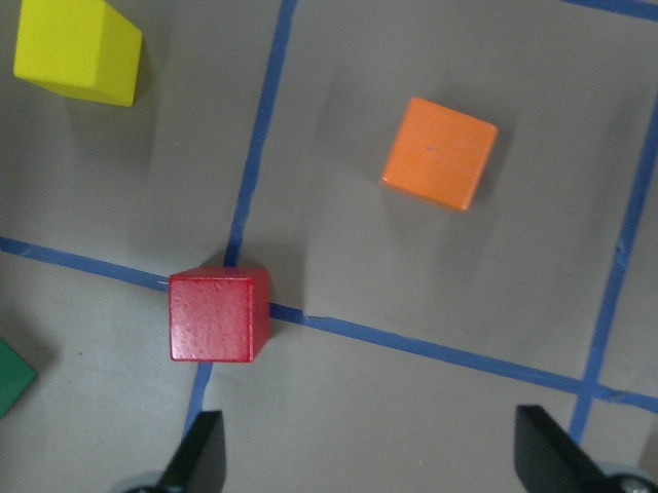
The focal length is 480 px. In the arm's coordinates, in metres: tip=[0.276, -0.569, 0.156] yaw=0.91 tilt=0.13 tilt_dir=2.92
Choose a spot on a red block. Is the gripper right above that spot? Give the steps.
Red block: pixel (218, 303)
Going straight down, the gripper lands at: (363, 334)
Offset right in the picture ≈ -0.080 m
Offset up in the picture ≈ 0.028 m
Picture right, in the arm's axes = (cos(yaw), sin(yaw)) = (cos(0.91), sin(0.91)) = (0.614, 0.790)
Picture up, in the arm's axes = (-sin(yaw), cos(yaw)) = (-0.790, 0.614)
Move = offset right × picture right + offset up × picture up = -0.080 × (0.614, 0.790) + 0.028 × (-0.790, 0.614) = (-0.071, -0.046) m
New position = tip + move = (0.276, -0.569) + (-0.071, -0.046) = (0.205, -0.615) m
Distance to move = √((-0.071)² + (-0.046)²) = 0.085 m
Lined up (within 0.02 m)? 0.085 ≥ 0.02, so no
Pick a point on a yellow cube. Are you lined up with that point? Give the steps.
Yellow cube: pixel (78, 48)
Going straight down, the gripper lands at: (363, 334)
Offset right in the picture ≈ -0.154 m
Offset up in the picture ≈ 0.172 m
Picture right, in the arm's axes = (cos(yaw), sin(yaw)) = (cos(0.91), sin(0.91)) = (0.614, 0.790)
Picture up, in the arm's axes = (-sin(yaw), cos(yaw)) = (-0.790, 0.614)
Move = offset right × picture right + offset up × picture up = -0.154 × (0.614, 0.790) + 0.172 × (-0.790, 0.614) = (-0.230, -0.016) m
New position = tip + move = (0.276, -0.569) + (-0.230, -0.016) = (0.046, -0.585) m
Distance to move = √((-0.230)² + (-0.016)²) = 0.231 m
Lined up (within 0.02 m)? 0.231 ≥ 0.02, so no
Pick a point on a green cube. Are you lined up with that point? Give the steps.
Green cube: pixel (16, 374)
Going straight down, the gripper lands at: (363, 334)
Offset right in the picture ≈ -0.230 m
Offset up in the picture ≈ -0.022 m
Picture right, in the arm's axes = (cos(yaw), sin(yaw)) = (cos(0.91), sin(0.91)) = (0.614, 0.790)
Picture up, in the arm's axes = (-sin(yaw), cos(yaw)) = (-0.790, 0.614)
Move = offset right × picture right + offset up × picture up = -0.230 × (0.614, 0.790) + (-0.022) × (-0.790, 0.614) = (-0.124, -0.195) m
New position = tip + move = (0.276, -0.569) + (-0.124, -0.195) = (0.152, -0.764) m
Distance to move = √((-0.124)² + (-0.195)²) = 0.231 m
Lined up (within 0.02 m)? 0.231 ≥ 0.02, so no
